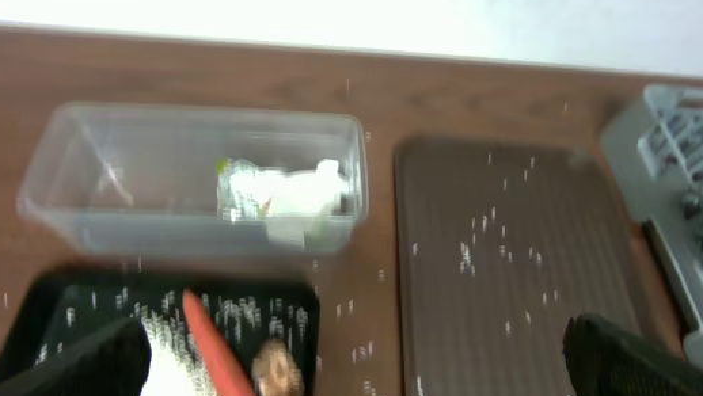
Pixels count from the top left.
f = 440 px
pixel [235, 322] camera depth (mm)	456
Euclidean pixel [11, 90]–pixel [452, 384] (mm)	656
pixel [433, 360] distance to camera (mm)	460
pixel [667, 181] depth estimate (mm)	540
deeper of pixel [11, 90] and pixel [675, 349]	pixel [11, 90]
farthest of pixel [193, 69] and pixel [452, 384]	pixel [193, 69]
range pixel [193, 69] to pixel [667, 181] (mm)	654
